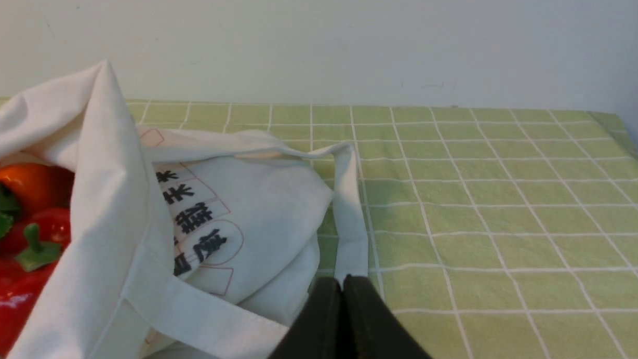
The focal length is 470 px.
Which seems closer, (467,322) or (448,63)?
(467,322)

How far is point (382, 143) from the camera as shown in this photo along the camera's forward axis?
47.2 centimetres

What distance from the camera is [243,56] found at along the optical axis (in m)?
0.487

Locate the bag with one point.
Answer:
(114,202)

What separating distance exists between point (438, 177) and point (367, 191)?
7.1cm

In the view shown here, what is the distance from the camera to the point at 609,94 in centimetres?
53.0

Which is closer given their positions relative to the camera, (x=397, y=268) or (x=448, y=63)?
(x=397, y=268)

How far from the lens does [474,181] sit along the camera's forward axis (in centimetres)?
42.5

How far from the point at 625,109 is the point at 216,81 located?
1.514 feet

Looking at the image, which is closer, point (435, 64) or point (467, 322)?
point (467, 322)

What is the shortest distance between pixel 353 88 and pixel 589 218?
26.0cm

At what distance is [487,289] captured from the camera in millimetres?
320

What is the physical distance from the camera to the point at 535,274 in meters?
0.334

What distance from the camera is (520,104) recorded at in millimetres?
538

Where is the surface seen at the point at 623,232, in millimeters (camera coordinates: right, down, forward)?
(243, 42, 377)

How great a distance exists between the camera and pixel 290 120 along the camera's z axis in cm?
49.8

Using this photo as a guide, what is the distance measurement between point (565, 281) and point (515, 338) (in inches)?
2.80

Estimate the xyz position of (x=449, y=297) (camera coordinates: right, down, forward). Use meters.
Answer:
(0.086, 0.078, 0.311)
